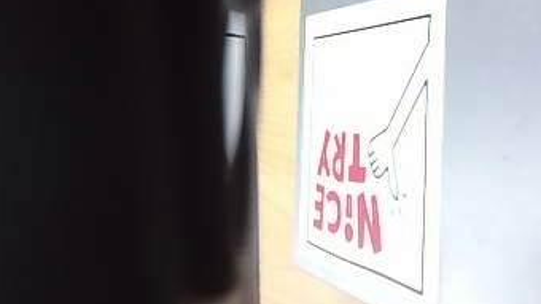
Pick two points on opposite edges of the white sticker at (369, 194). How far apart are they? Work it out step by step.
Physical size ≈ 9.4 cm
Endpoints: (367, 301), (374, 1)
Size in the image = sqrt((374 - 367)^2 + (301 - 1)^2) = 300 px
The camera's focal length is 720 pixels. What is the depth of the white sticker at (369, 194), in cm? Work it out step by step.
Distance = focal length * physical size / size in the image = 720 * 9.4 / 300 = 22.6 cm
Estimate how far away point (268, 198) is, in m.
0.363
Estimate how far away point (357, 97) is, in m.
0.237
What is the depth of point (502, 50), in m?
0.172
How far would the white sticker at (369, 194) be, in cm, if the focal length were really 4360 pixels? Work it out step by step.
Distance = focal length * physical size / size in the image = 4360 * 9.4 / 300 = 136.6 cm
